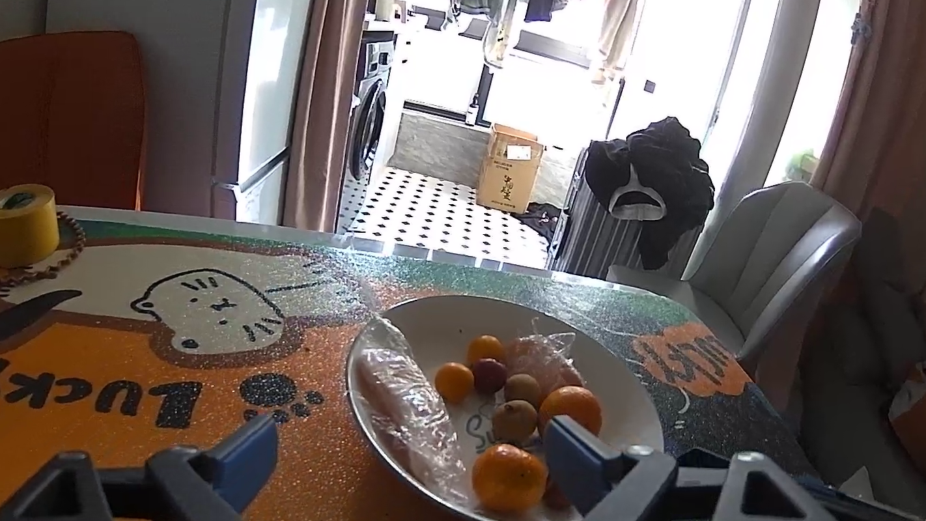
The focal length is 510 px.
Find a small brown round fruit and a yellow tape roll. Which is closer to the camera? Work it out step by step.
Small brown round fruit: at (513, 419), depth ≈ 29.7 cm
Yellow tape roll: at (19, 228), depth ≈ 33.6 cm
Comparison: 29.7 < 33.6
Answer: small brown round fruit
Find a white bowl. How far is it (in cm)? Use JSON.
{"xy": [440, 326], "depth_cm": 36.4}
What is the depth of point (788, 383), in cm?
131.7
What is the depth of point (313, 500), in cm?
24.9
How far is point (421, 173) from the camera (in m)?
2.980
